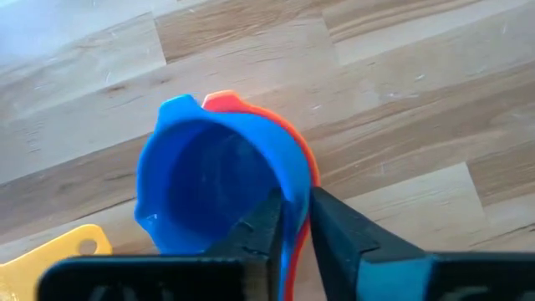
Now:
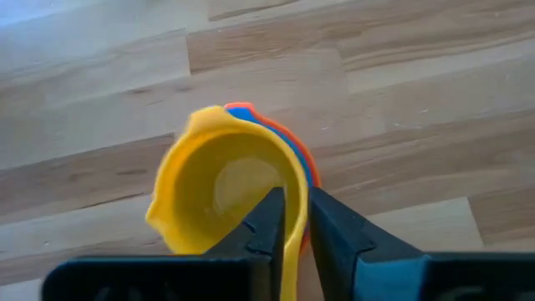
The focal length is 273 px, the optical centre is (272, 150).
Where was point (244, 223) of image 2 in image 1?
on the gripper
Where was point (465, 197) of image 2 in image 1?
[463, 162]
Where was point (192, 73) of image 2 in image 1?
[168, 62]
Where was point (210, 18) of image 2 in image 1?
out of view
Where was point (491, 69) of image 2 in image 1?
[488, 24]
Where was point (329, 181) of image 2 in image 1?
[326, 162]
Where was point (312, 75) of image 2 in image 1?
[298, 51]
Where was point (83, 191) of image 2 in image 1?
[75, 202]
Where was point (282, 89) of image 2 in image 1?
[267, 70]
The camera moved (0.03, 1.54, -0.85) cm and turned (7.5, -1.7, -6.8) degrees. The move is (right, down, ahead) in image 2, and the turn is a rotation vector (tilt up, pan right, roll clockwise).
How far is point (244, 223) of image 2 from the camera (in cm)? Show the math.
Match in image 1: it moves with the camera, so can't triangulate
Depth by eye ≈ 7.3 cm
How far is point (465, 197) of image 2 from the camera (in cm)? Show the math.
Match in image 1: (463, 162)
Lens distortion: small
Without the rotation = (463, 162) rotated by (-7.5, 1.7, 6.8) degrees = (474, 223)
Shift in y = 223 - 197 = 26 px
Pixels from centre = 223 - 150 = 73 px
Depth = (focal length × move down - pixels from centre × move ahead) / shift = (273 × 1.54 - 73 × (-0.85)) / 26 = (420.42 - (-62.05)) / 26 = 482.47 / 26 = 18.6 cm
